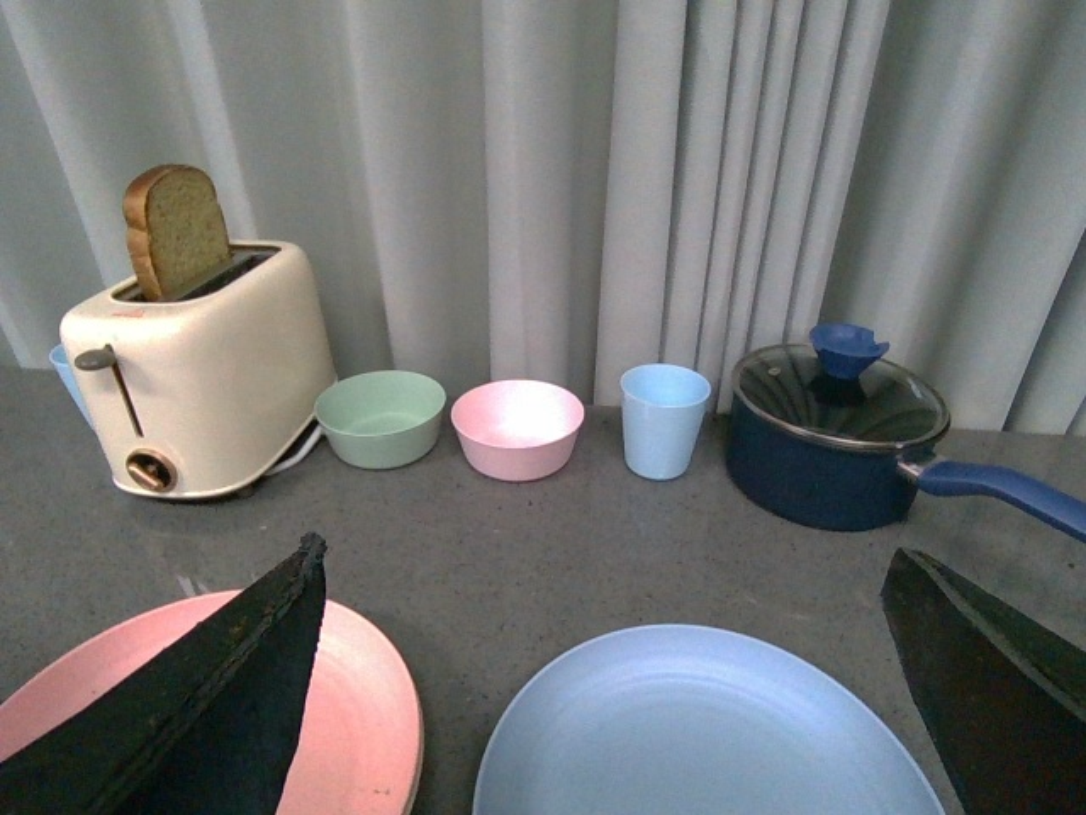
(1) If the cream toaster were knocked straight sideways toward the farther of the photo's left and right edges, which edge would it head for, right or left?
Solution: right
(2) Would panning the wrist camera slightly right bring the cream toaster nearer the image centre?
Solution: no
